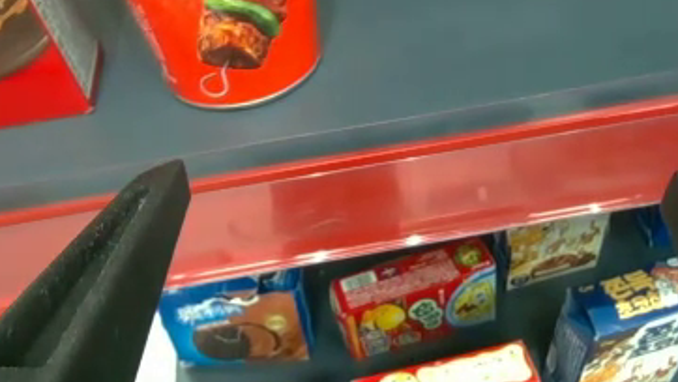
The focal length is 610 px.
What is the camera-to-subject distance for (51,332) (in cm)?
8.7

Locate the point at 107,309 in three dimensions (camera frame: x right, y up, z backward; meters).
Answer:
(-0.034, -0.018, -0.092)

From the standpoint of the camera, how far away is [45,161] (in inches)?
8.89

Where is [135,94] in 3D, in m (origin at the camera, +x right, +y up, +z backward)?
(-0.079, 0.037, -0.246)

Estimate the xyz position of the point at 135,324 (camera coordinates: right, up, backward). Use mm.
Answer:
(-34, -22, -102)

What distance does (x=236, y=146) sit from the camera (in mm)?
223

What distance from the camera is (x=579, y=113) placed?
22.9 centimetres

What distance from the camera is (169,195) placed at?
0.387 feet

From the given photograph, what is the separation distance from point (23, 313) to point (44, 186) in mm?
148

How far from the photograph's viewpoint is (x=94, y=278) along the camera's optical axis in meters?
0.095

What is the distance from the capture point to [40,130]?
0.237 m

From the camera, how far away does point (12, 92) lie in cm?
22.9

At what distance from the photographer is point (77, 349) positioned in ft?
0.272

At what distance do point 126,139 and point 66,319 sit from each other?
0.152m
